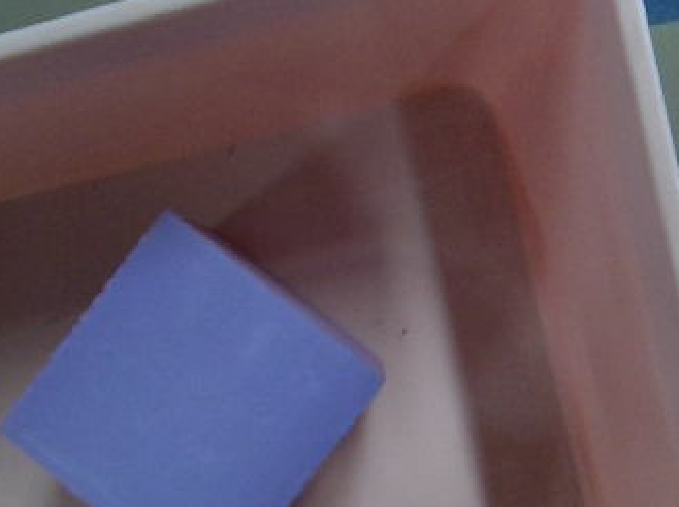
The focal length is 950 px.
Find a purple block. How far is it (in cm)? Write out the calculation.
Pixel: (201, 392)
Edge pixels: (83, 316), (302, 488)
Span in the image = sqrt((302 - 83)**2 + (488 - 316)**2) = 278 px
Physical span ~ 6.1 cm
Depth = focal length * physical span / span in the image = 950 * 6.1 / 278 = 20.8 cm
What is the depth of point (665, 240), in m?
0.159
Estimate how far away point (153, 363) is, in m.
0.209
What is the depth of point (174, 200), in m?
0.267
